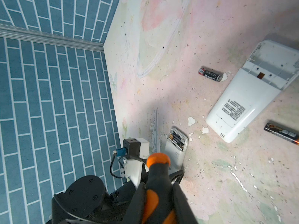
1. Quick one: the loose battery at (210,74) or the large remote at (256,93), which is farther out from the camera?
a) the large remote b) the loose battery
b
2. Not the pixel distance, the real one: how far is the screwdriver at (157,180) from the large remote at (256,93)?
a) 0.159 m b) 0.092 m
a
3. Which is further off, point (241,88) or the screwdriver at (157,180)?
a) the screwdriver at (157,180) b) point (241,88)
b
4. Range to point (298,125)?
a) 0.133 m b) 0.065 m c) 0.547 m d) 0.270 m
a
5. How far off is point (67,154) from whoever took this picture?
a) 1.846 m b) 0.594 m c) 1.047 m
b
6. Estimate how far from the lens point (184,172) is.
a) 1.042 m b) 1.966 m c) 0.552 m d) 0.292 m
d
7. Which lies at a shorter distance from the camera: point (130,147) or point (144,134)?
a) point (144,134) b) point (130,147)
b
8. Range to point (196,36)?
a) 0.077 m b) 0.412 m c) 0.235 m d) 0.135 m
c
